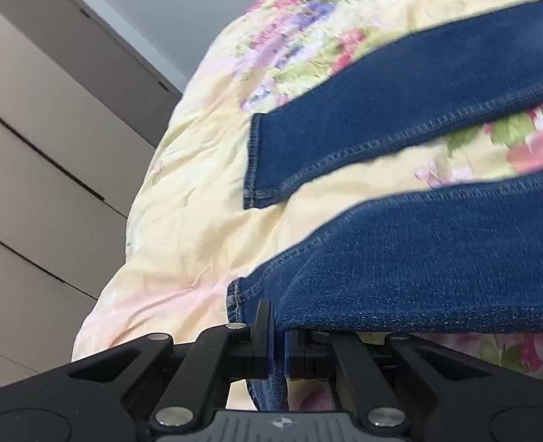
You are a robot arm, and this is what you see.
Query: How far would I have to move to get from pixel (325, 197) to the floral bedspread at (193, 212) in a straight line?
Result: About 18.1 centimetres.
Query: i need the depth for the floral bedspread at (193, 212)
Result: About 43.2 centimetres.
Query: Guess how far pixel (63, 83) is from the lens.
Result: About 143.9 centimetres.
Query: Tell me how far into the scene pixel (400, 92) sits, measured from the camera.
Result: About 34.5 centimetres.
Query: Is it more than 60 centimetres from the camera to pixel (325, 197)?
Result: No.
Query: Depth check: which is nearer the camera, pixel (334, 61) or pixel (32, 283)?
Result: Pixel (334, 61).
